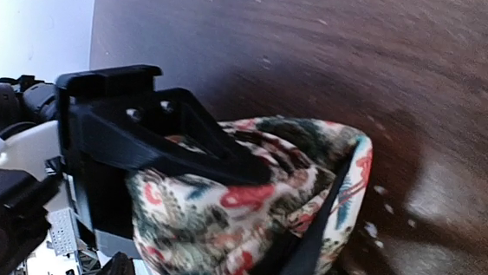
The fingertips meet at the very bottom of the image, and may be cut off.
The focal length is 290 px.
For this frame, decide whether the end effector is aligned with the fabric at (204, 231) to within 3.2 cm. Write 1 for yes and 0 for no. 1
